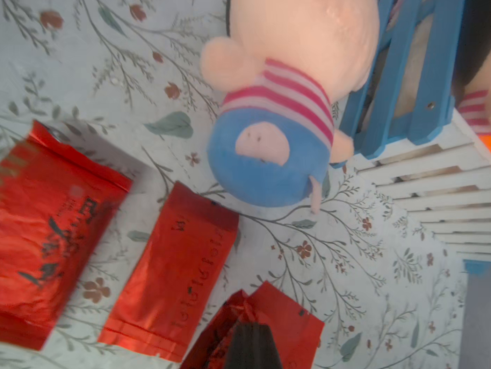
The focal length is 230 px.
Is the red foil tea bag near (x=157, y=311) too wide to fit between gripper fingers that open to 23 millimetres? Yes or no?

Yes.

To get to the red foil tea bag near (x=157, y=311), what vertical direction in the photo does the plush doll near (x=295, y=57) need to move in?

Down.

which direction does the red foil tea bag near (x=157, y=311) need to be dragged to reach the plush doll, right or left?

Right.

